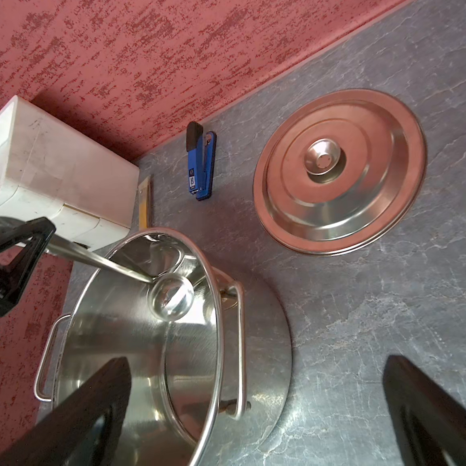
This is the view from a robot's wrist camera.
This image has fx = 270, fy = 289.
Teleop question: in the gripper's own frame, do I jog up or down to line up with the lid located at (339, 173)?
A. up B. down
B
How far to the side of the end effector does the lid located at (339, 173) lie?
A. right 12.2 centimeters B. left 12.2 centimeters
A
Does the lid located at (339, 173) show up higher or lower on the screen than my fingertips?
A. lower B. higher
B
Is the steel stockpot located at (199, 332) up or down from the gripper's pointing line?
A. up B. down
B
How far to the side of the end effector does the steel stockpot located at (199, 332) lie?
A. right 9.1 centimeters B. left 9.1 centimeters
B
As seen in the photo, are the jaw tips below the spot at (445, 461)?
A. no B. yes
A
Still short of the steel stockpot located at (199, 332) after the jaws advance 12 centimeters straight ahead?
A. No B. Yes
B
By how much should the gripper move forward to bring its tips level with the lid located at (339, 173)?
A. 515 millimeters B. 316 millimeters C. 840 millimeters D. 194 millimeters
B
